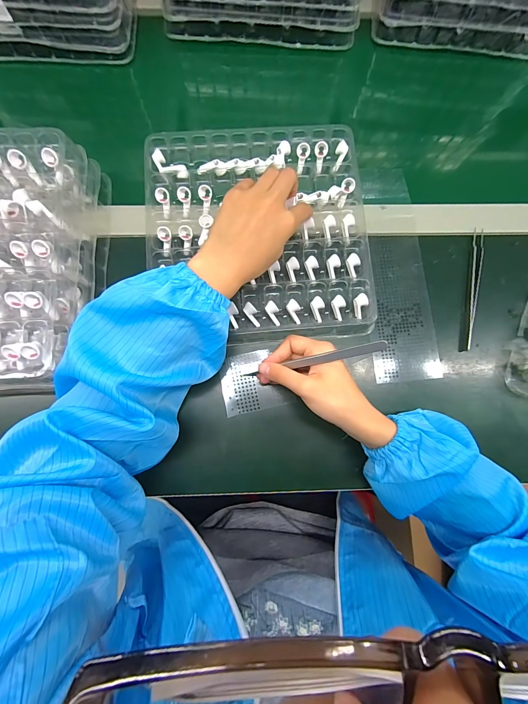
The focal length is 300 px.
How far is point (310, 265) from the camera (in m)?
0.338
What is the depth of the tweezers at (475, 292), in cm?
36.5
